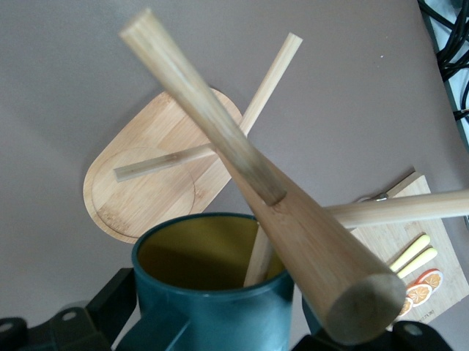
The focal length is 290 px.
Gripper pointing at the cup with under 1 cm of offset from its axis? Reply YES or NO.

NO

Would moving the gripper 3 cm in its pointing direction leave it still before the cup? Reply YES or NO.

NO

